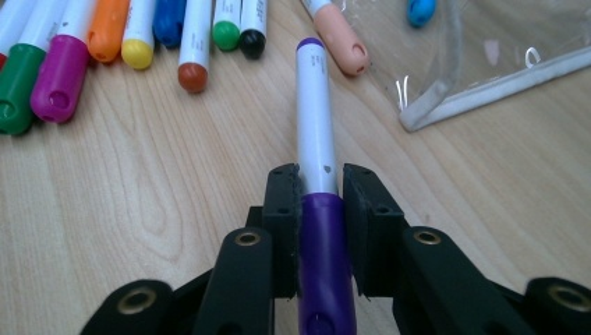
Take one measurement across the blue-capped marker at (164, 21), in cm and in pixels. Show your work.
Real span: about 1.5 cm
Endpoints: (154, 20), (183, 24)
Span in the image = sqrt((183 - 154)^2 + (24 - 20)^2) = 29 px
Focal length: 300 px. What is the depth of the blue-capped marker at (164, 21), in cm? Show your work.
Depth = focal length * real span / span in the image = 300 * 1.5 / 29 = 15.5 cm
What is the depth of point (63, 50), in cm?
15.0
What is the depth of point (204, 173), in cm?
14.1
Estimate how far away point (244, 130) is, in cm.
15.3
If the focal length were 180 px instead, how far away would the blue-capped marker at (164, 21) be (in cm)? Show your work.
Depth = focal length * real span / span in the image = 180 * 1.5 / 29 = 9.3 cm
